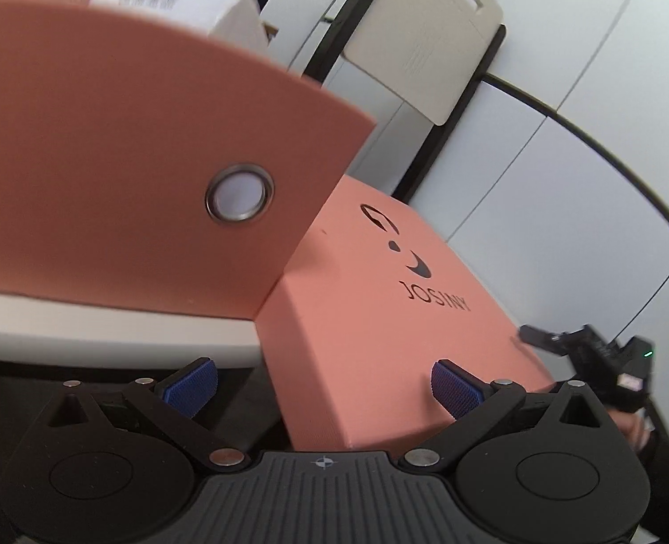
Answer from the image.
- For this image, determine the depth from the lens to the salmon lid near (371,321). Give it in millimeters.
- 171 millimetres
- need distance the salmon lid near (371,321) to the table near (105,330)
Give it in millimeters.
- 129 millimetres
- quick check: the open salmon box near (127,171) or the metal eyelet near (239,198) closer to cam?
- The open salmon box
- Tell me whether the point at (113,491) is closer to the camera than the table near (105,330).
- Yes
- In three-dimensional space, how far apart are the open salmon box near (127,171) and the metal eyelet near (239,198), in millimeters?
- 42 millimetres
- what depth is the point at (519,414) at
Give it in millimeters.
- 80 millimetres
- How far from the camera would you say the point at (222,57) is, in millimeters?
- 74 millimetres
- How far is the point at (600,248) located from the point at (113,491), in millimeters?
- 611 millimetres
